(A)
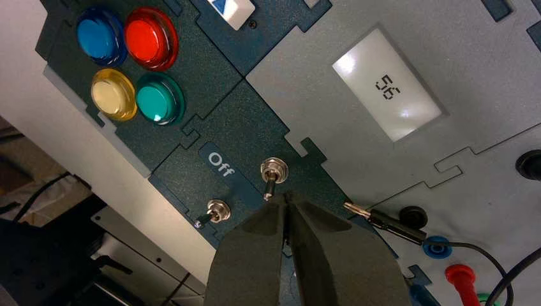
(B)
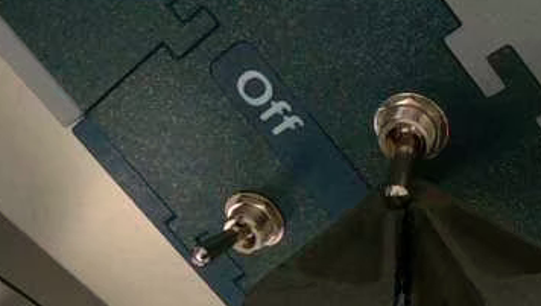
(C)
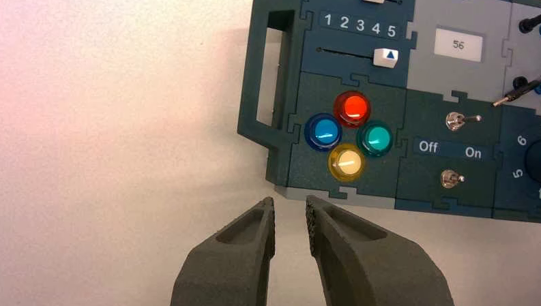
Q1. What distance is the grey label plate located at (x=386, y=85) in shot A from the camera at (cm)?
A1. 13.3 cm

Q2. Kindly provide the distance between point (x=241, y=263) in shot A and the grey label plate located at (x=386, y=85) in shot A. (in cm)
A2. 10.9 cm

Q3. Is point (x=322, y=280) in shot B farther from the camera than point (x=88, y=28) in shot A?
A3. no

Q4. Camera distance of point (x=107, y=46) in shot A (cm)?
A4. 15.4 cm

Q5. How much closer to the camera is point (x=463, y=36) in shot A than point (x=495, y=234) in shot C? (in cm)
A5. 25.0 cm

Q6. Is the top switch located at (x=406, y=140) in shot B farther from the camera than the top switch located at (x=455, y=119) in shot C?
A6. no

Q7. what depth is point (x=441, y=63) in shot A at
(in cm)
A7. 12.2 cm

